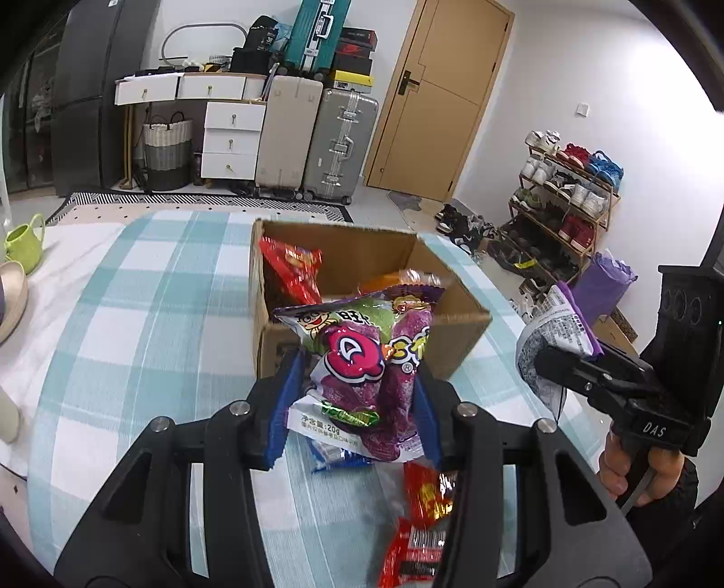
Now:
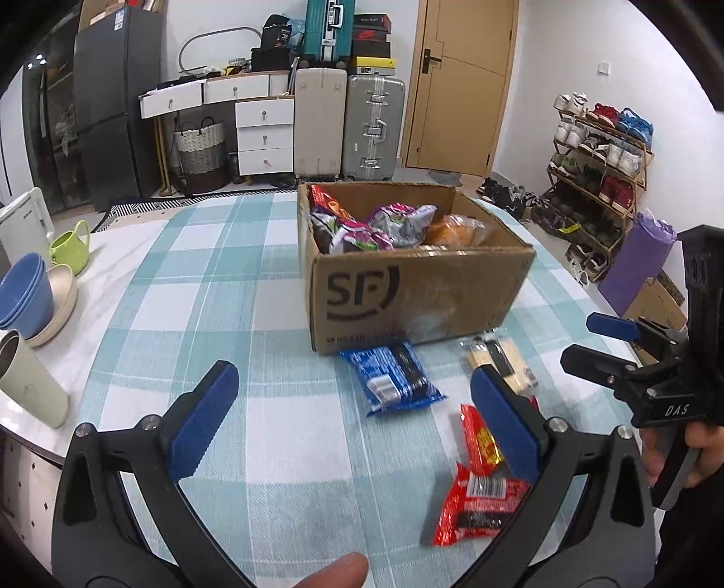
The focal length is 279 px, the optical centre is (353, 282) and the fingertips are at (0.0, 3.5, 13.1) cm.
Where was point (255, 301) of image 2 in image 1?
[202, 338]
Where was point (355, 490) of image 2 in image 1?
[301, 538]
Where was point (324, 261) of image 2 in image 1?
[274, 331]
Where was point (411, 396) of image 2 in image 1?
[355, 456]
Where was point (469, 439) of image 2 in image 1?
[411, 494]
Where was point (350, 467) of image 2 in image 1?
[297, 516]
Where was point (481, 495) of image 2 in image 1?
[422, 547]
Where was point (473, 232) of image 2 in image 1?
[428, 290]
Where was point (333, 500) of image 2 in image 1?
[278, 547]
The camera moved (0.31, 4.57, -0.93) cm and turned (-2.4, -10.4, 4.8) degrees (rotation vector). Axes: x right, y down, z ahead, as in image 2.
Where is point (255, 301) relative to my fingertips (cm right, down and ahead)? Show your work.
In image 1: (202, 338)
Lens distortion: too large to triangulate
Estimated depth ~ 34.5 cm
Right of the camera ~ -12.6 cm
Down from the camera ~ 2.4 cm
From the fingertips = (right, down, depth) - fingertips = (-12.6, 2.4, 34.5) - (0.0, 3.5, 13.1) = (-12.6, -1.1, 21.4) cm
Between the fingers? no
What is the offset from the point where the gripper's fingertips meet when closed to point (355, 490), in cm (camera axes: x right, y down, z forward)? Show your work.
In image 1: (301, 538)
Lens distortion: too large to triangulate
Estimated depth ~ 18.5 cm
Right of the camera ~ 0.2 cm
Down from the camera ~ 17.4 cm
From the fingertips = (right, down, depth) - fingertips = (0.2, 17.4, 18.5) - (0.0, 3.5, 13.1) = (0.2, 13.9, 5.4) cm
Between the fingers? no
